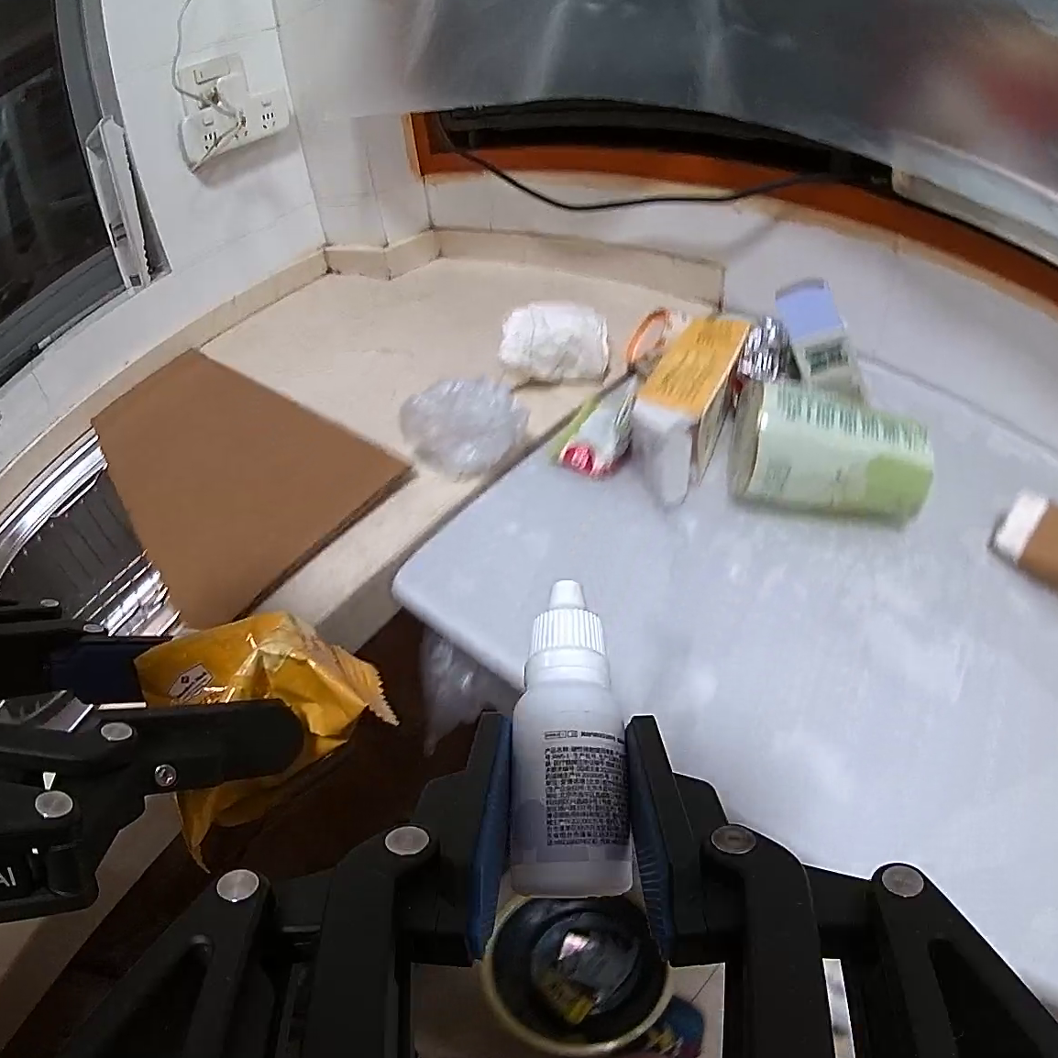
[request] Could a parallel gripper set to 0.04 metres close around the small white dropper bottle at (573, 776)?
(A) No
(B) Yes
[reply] B
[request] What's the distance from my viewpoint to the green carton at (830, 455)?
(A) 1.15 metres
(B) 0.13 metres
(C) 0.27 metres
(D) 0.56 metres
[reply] C
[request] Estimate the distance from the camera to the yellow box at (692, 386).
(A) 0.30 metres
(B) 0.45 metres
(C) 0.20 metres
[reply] A
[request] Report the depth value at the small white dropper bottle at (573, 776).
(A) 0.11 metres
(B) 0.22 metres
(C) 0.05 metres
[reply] A
